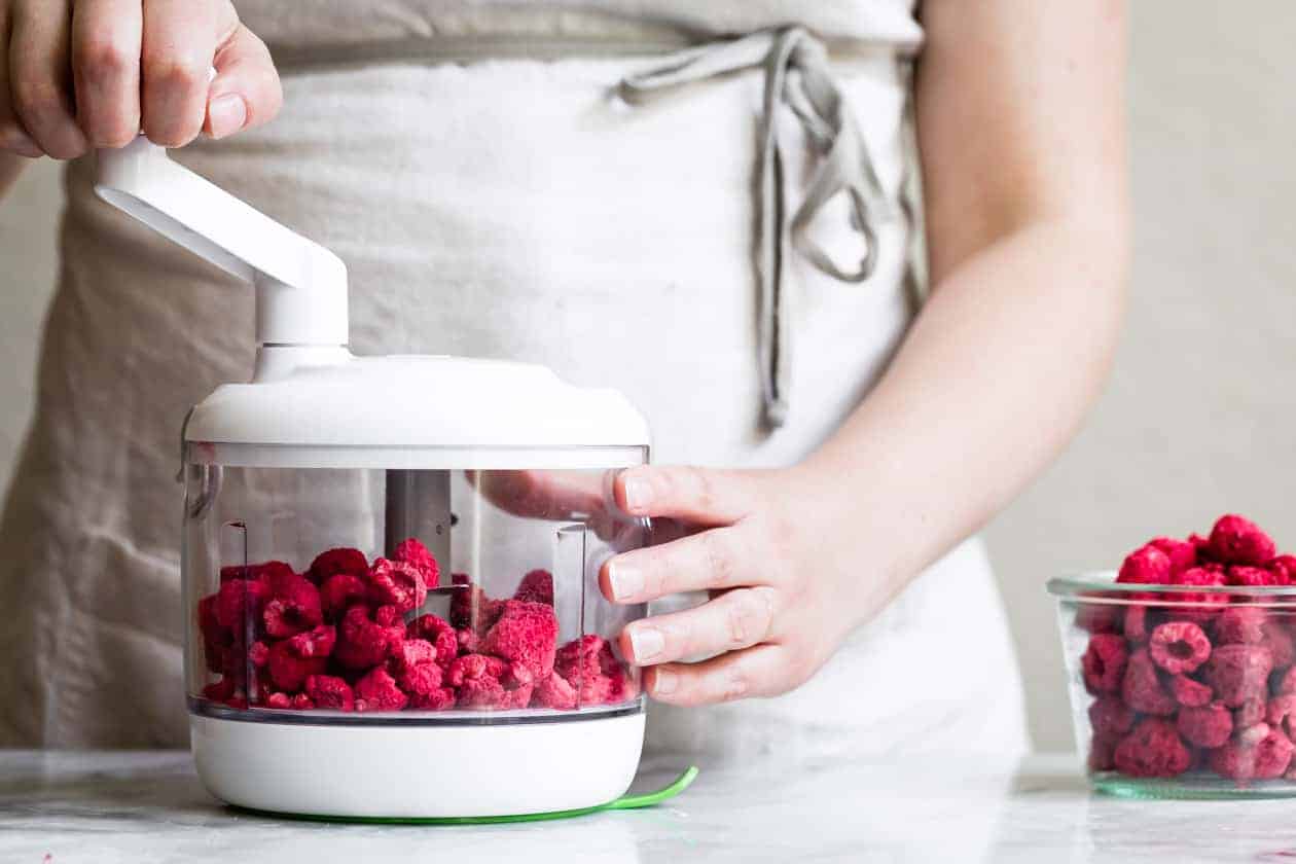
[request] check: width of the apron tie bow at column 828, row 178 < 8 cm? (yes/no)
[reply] No.
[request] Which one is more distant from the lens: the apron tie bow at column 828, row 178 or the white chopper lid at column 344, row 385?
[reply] The apron tie bow.
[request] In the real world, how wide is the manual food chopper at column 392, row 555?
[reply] 15.9 cm.
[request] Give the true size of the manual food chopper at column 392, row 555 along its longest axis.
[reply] 23.9 cm.
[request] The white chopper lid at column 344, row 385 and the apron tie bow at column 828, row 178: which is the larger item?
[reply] The white chopper lid.
